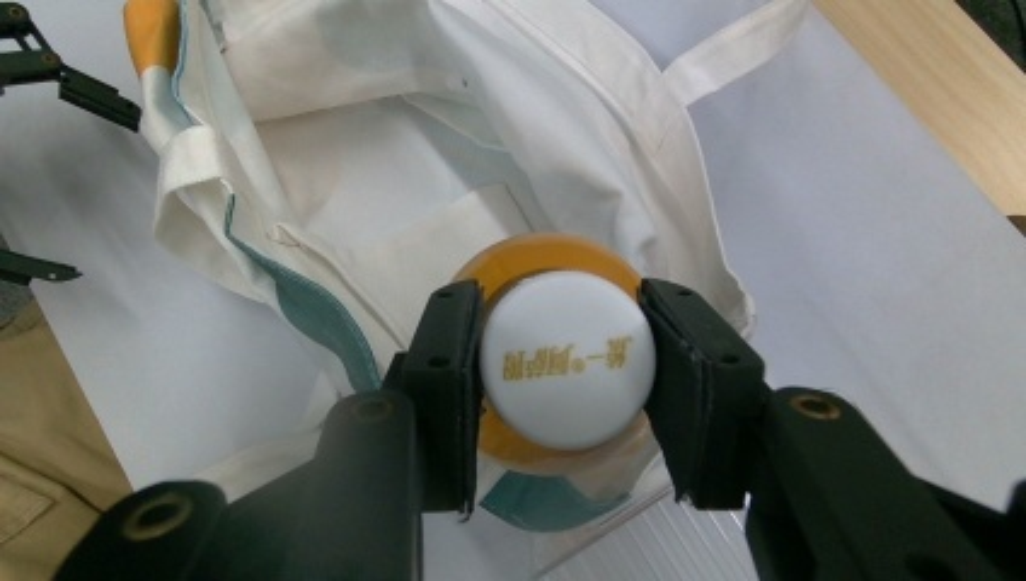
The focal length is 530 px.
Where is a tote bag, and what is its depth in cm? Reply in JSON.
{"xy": [383, 134], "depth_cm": 31.6}
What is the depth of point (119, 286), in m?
0.312
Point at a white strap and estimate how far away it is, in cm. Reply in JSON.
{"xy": [736, 52], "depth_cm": 23.3}
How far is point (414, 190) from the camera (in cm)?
31.2
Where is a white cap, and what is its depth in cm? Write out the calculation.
Position in the image: (567, 344)
Endpoints: (568, 272), (568, 449)
Apparent size = 449 - 272 = 177 px
Actual size ≈ 3.0 cm
Depth = focal length * actual size / apparent size = 530 * 3.0 / 177 = 9.0 cm
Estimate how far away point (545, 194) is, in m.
0.235
